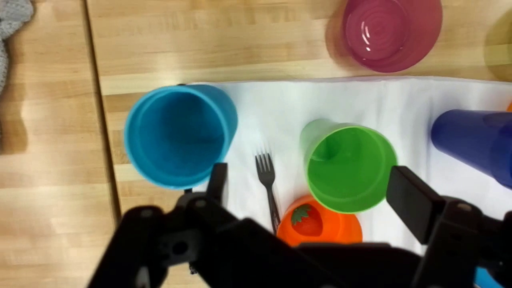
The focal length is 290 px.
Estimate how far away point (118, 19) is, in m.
0.413
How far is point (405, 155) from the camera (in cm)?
43.3
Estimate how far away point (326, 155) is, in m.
0.433
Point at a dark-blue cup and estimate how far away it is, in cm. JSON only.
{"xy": [472, 139], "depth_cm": 33.5}
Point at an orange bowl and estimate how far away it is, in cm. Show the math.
Location: (340, 230)
Edge pixels: (281, 221), (357, 218)
Size in pixels = √((357 − 281)² + (221 − 218)²) = 76 px
Actual size ≈ 10.7 cm
Distance = focal length × actual size ÷ size in pixels = 290 × 10.7 ÷ 76 = 40.8 cm
